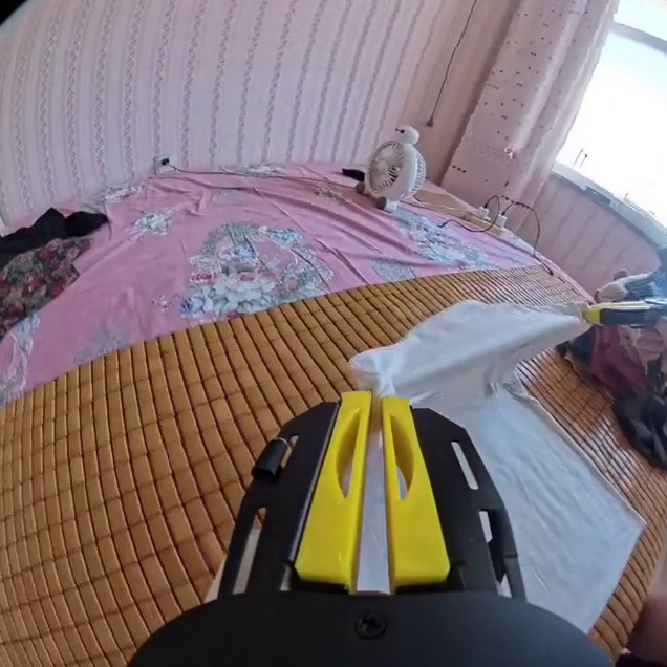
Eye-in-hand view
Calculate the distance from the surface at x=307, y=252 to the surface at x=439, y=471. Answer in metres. 0.802
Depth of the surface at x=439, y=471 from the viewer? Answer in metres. 0.075
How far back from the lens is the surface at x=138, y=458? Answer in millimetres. 344
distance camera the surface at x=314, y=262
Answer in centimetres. 78.4
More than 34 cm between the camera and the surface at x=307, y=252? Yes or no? yes
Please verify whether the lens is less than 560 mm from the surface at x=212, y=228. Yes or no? no
